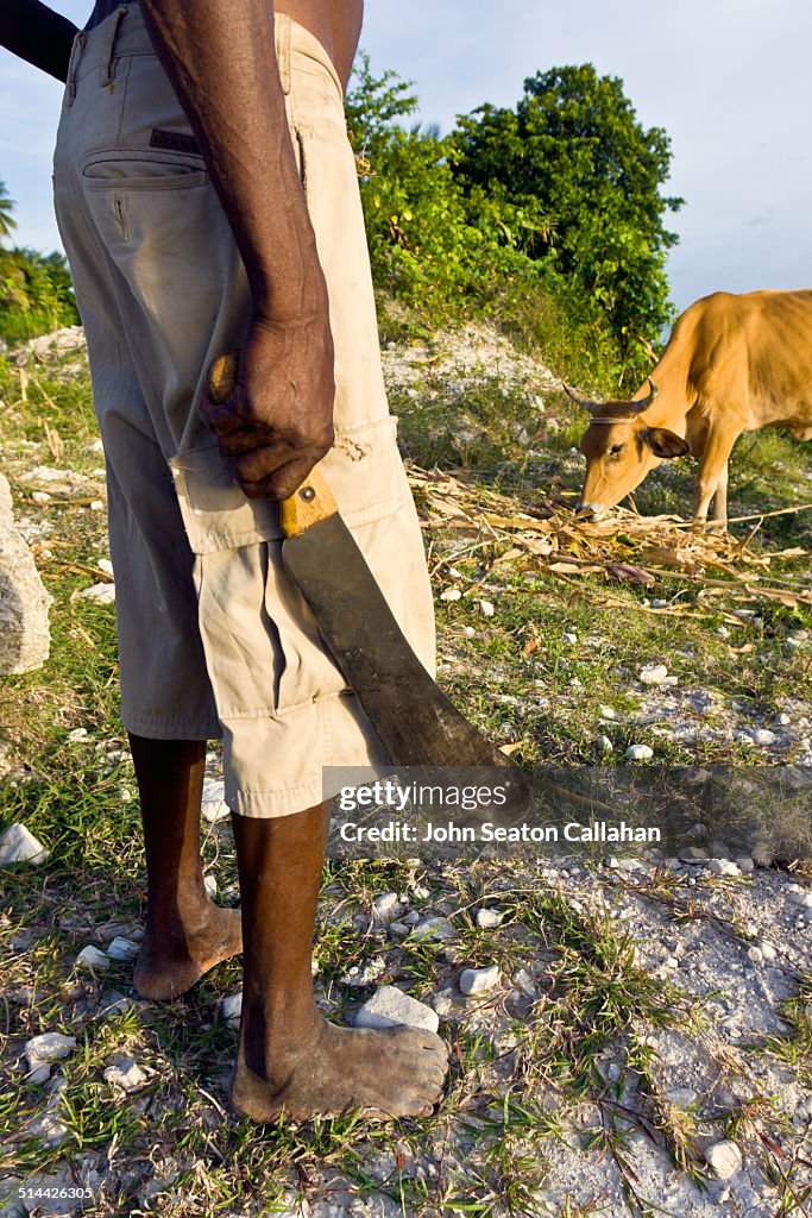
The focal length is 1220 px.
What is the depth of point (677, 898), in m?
1.61
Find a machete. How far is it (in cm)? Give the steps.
Location: (369, 629)
Edges: (212, 366), (511, 802)
Size in pixels = sqrt((511 - 212)^2 + (802 - 366)^2) = 529 px
Actual size: about 51.7 cm
Distance = focal length * actual size / size in pixels = 1220 * 51.7 / 529 = 119.2 cm
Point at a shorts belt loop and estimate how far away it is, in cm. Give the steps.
Location: (283, 49)
Edges: (282, 12), (287, 95)
Size in pixels = sqrt((287 - 282)^2 + (95 - 12)^2) = 83 px
Actual size: about 7.4 cm
Distance = focal length * actual size / size in pixels = 1220 * 7.4 / 83 = 108.8 cm
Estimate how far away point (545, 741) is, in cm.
201.3
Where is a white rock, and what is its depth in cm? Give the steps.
Location: (395, 1011)
Edges: (359, 1008), (439, 1016)
Size in pixels = sqrt((439 - 359)^2 + (1016 - 1008)^2) = 80 px
Actual size: about 9.2 cm
Distance = focal length * actual size / size in pixels = 1220 * 9.2 / 80 = 140.3 cm
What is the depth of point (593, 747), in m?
1.99
